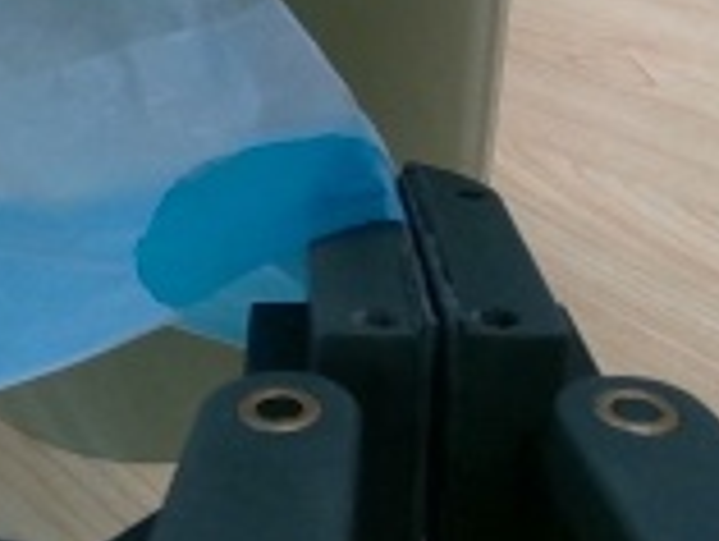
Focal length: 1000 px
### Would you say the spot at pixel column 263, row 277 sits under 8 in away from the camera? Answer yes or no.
Yes.

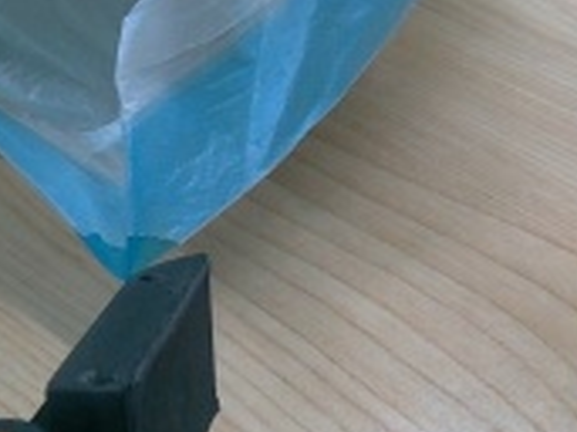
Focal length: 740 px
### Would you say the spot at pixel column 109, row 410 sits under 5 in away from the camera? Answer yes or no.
Yes.

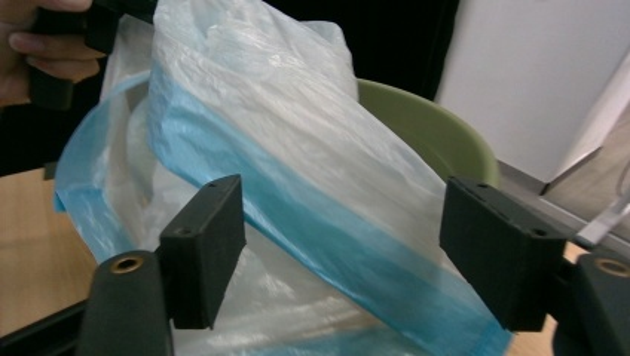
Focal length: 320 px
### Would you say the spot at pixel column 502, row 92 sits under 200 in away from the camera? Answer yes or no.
Yes.

